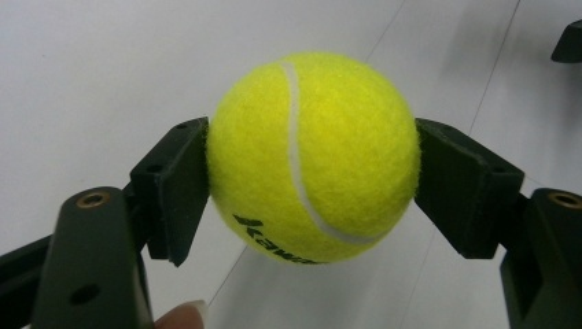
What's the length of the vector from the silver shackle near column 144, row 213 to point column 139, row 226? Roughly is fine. The camera can't see the silver shackle from here.
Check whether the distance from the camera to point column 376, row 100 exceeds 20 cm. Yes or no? no
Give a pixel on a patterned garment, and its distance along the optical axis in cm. I can't answer that: there isn't a patterned garment in the photo.
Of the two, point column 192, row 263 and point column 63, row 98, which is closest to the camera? point column 192, row 263
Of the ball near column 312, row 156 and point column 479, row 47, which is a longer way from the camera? point column 479, row 47
